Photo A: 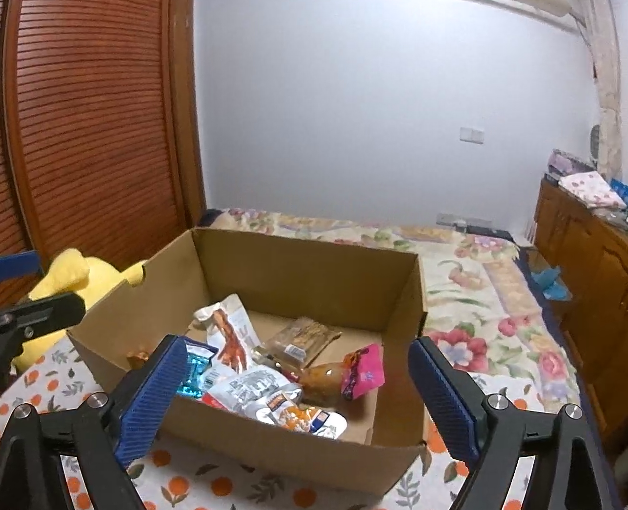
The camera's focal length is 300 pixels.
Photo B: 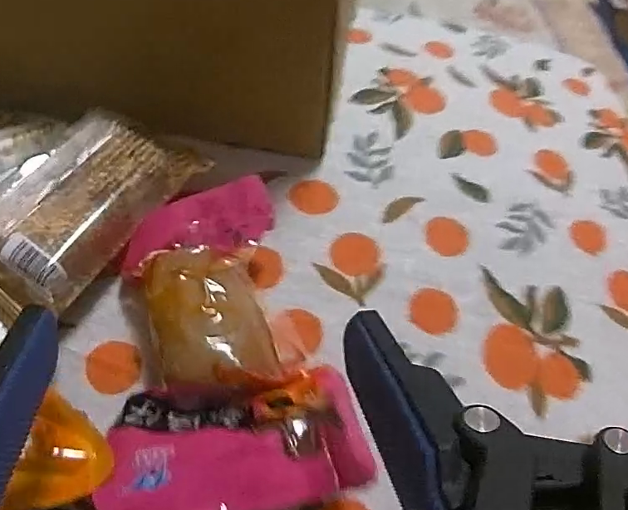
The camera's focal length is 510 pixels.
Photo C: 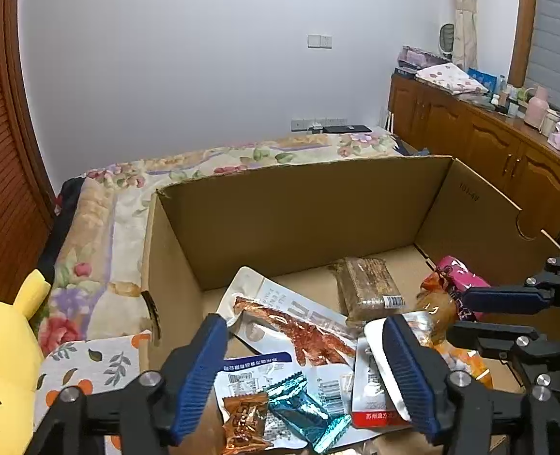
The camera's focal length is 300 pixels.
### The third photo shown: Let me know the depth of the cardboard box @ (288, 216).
27.2 cm.

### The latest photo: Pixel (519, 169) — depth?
106.3 cm.

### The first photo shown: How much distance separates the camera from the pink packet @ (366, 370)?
28.3 cm.

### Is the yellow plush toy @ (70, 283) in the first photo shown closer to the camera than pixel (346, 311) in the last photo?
No.

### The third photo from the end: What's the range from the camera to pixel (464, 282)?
97.6 cm.

